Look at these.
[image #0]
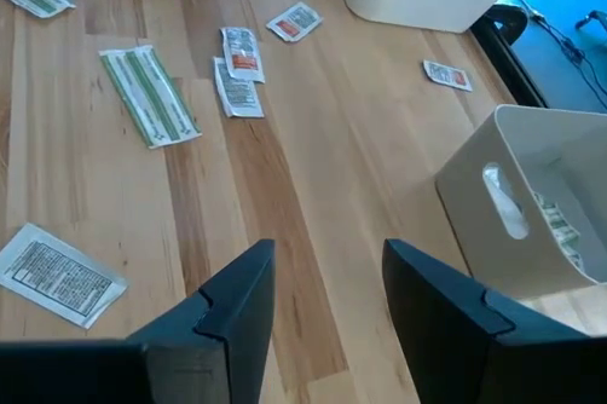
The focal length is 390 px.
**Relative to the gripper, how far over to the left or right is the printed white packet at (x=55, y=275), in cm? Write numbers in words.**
left by fourteen centimetres

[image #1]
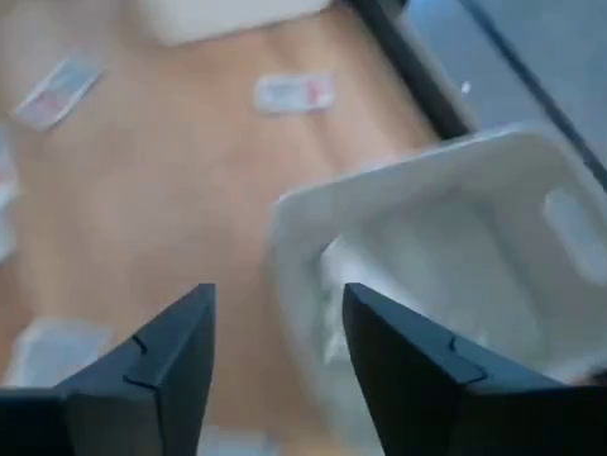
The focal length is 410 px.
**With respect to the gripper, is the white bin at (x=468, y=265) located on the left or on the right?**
right

